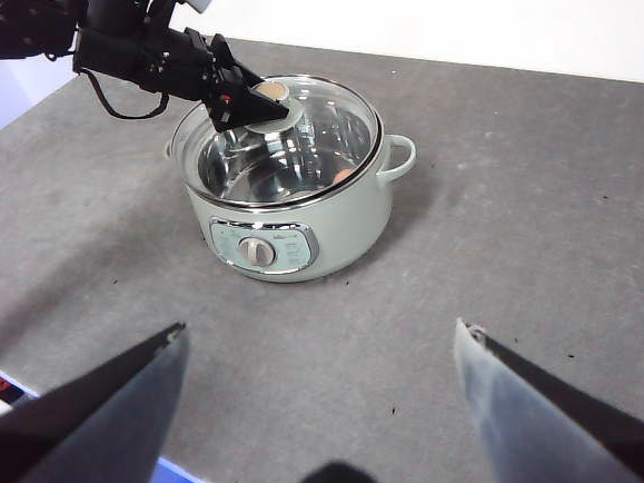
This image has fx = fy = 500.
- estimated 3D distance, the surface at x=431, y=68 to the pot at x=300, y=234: 538 millimeters
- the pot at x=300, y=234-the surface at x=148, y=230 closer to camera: the pot at x=300, y=234
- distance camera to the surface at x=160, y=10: 451 millimeters
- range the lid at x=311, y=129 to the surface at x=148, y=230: 270 millimeters
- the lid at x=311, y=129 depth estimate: 650 millimeters
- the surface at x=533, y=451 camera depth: 96 millimeters
